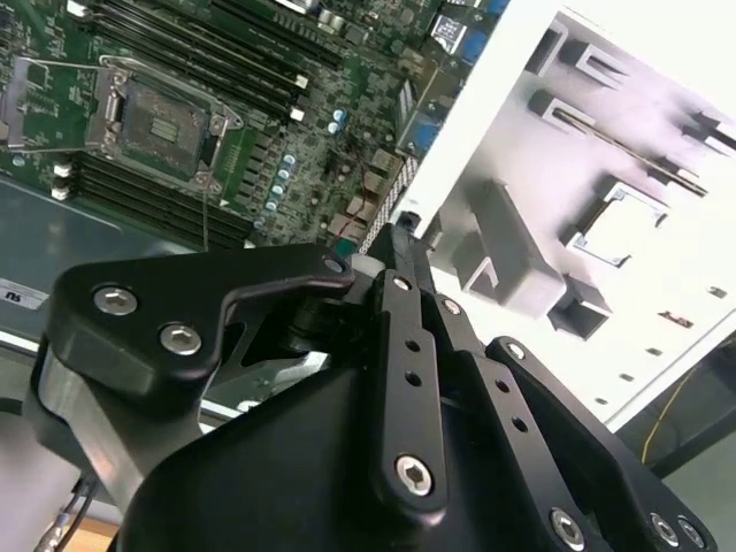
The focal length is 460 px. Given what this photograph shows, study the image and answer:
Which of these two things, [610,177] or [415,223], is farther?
[610,177]

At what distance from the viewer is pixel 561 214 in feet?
1.216

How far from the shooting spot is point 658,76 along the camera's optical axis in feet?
1.031

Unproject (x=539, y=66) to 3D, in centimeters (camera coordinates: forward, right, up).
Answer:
(28.1, 10.8, 12.9)

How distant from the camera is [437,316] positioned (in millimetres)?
119

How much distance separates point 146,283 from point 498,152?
316mm

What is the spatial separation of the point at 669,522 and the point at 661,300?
40.7 cm

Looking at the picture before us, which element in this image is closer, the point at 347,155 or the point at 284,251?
the point at 284,251

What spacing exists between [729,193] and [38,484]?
0.622 m

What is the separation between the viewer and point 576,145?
341mm

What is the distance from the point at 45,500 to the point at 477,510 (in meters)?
0.465

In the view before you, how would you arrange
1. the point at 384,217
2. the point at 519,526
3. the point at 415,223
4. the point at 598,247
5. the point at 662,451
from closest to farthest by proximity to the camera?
the point at 519,526 → the point at 415,223 → the point at 384,217 → the point at 598,247 → the point at 662,451

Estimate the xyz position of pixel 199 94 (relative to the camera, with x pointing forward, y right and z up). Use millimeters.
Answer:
(319, -118, 126)

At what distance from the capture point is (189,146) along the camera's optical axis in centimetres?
33.8

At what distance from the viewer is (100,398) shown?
0.068m

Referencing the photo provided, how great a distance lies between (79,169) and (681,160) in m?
0.460

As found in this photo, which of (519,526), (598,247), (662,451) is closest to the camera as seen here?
(519,526)

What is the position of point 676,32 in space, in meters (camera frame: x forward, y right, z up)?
(0.302, 0.208, 0.162)

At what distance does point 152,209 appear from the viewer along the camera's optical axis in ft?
1.204

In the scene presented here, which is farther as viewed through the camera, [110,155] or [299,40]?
[110,155]

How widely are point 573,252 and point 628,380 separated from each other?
19.3cm

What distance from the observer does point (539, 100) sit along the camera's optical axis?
1.039 ft

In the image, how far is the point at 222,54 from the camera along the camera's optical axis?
305 mm
